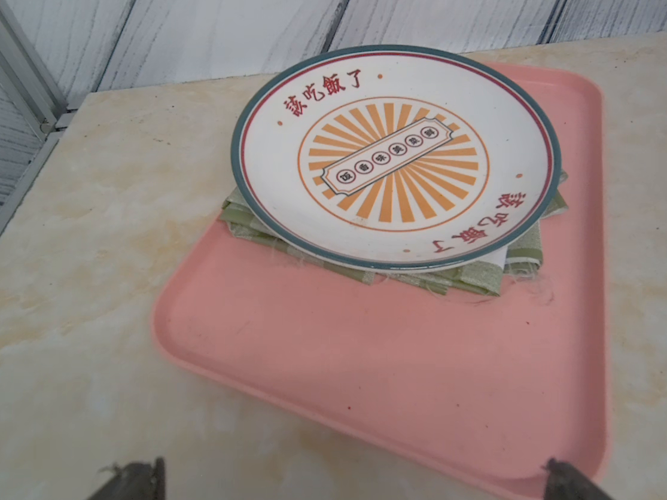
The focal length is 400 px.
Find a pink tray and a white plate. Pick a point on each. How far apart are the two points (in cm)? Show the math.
Pink tray: at (399, 363), depth ≈ 19.4 cm
White plate: at (393, 156), depth ≈ 26.4 cm
Difference in the image plane ≈ 10.8 cm
Depth difference = 26.4 − 19.4 = 7.0 cm
Distance = √(difference in the image plane² + depth difference²) = √(10.8² + 7.0²) = 12.9 cm
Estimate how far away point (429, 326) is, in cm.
20.5
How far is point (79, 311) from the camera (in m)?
0.23
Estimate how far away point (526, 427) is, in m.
0.17
